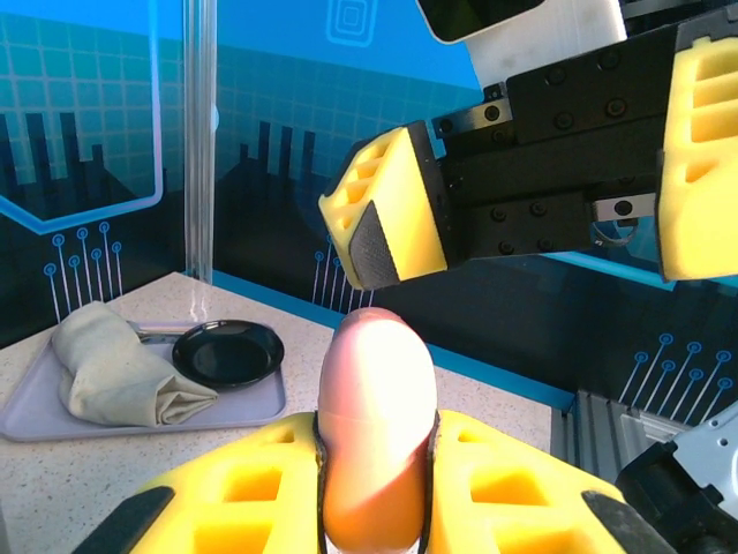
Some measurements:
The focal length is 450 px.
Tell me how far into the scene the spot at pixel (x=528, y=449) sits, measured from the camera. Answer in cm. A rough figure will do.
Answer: 7
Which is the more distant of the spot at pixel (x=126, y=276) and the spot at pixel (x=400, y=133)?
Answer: spot at pixel (x=126, y=276)
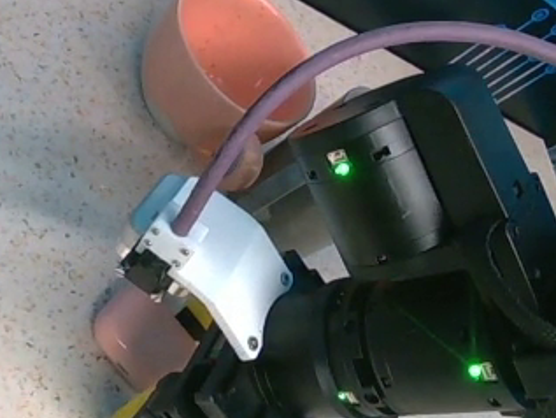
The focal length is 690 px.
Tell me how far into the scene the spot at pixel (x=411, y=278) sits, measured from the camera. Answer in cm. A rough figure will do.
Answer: 26
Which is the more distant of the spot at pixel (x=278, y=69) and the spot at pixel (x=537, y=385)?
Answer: spot at pixel (x=278, y=69)
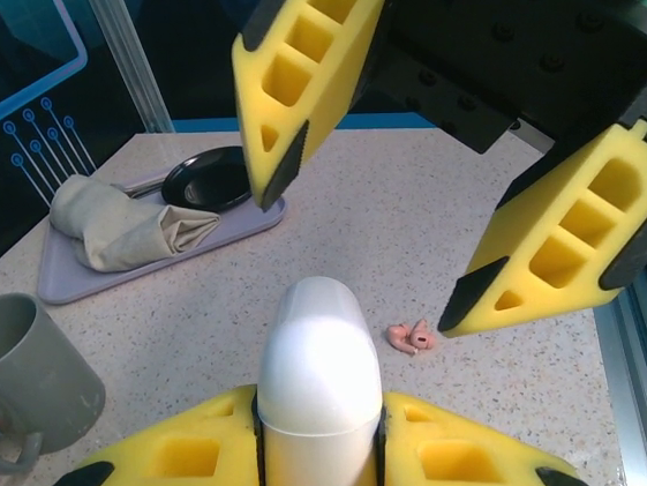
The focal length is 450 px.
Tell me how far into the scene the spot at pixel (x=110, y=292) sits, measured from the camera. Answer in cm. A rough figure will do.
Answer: 50
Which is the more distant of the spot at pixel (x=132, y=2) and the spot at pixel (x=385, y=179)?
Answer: spot at pixel (x=132, y=2)
